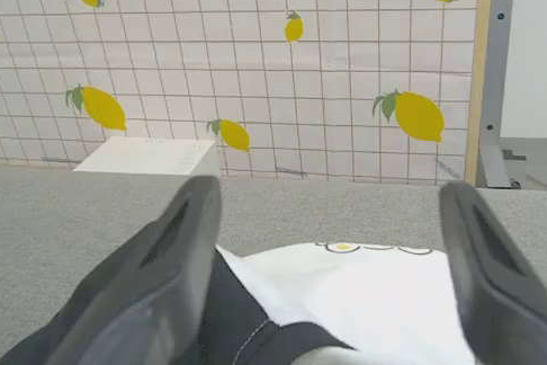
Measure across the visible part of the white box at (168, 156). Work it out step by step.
Physical size ≈ 23.9 cm
Edge pixels: (91, 153), (218, 158)
Apparent size = √((218 - 91)² + (158 - 153)²) = 127 px
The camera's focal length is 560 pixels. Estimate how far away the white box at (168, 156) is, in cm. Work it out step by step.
Distance = focal length · physical size / apparent size = 560 · 23.9 / 127 = 105.4 cm
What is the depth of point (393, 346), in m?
0.242
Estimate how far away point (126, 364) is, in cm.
7.4
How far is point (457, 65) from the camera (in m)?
0.884
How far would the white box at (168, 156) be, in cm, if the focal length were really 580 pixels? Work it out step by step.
Distance = focal length · physical size / apparent size = 580 · 23.9 / 127 = 109.1 cm
